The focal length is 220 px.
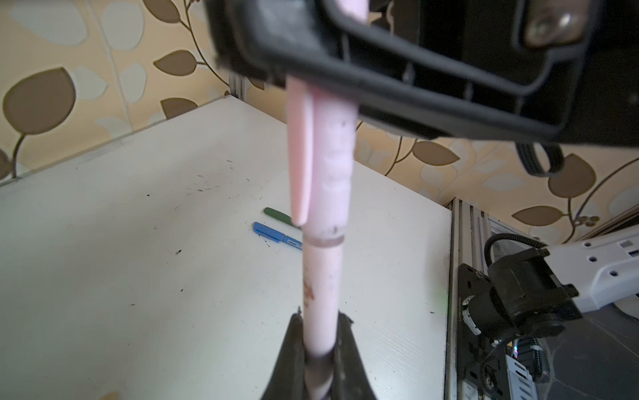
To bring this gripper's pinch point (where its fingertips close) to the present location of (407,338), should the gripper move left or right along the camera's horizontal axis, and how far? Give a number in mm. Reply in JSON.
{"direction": "right", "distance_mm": 134}

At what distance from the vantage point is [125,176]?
406 millimetres

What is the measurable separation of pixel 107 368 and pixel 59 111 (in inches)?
16.25

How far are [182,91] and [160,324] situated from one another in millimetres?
523

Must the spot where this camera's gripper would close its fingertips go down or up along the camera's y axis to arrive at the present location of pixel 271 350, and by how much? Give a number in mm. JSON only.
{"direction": "down", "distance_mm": 130}

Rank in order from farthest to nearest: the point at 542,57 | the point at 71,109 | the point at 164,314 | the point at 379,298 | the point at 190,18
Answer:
the point at 190,18, the point at 71,109, the point at 379,298, the point at 164,314, the point at 542,57

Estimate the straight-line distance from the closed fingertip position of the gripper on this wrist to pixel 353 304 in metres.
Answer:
0.281

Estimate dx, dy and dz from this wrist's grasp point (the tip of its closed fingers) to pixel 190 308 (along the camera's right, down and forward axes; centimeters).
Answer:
(-17.0, 8.4, 20.1)

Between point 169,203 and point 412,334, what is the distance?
1.471 ft

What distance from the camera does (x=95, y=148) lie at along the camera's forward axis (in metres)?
0.452

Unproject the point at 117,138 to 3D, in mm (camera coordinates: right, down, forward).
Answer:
(-439, -124, 483)

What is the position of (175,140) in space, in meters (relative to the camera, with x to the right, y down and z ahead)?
(-0.321, -0.123, 0.497)

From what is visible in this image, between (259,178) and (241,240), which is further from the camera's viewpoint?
(259,178)

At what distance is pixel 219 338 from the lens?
0.282 metres

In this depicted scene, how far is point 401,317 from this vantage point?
356mm

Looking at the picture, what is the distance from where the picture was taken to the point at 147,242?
1.110 feet

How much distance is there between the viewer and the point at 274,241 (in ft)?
1.279

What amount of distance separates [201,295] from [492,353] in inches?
17.14

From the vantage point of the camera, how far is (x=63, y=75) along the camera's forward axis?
1.229 ft

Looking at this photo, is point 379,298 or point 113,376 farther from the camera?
point 379,298

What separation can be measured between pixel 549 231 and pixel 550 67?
724 mm

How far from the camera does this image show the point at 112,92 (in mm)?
443

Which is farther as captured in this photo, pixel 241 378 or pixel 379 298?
pixel 379 298

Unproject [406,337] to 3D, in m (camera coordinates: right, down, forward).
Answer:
(0.132, 0.195, 0.337)

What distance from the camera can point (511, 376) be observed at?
0.331m

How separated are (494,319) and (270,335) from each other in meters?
0.325

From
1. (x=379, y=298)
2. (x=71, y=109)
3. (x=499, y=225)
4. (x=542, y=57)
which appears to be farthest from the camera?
(x=499, y=225)
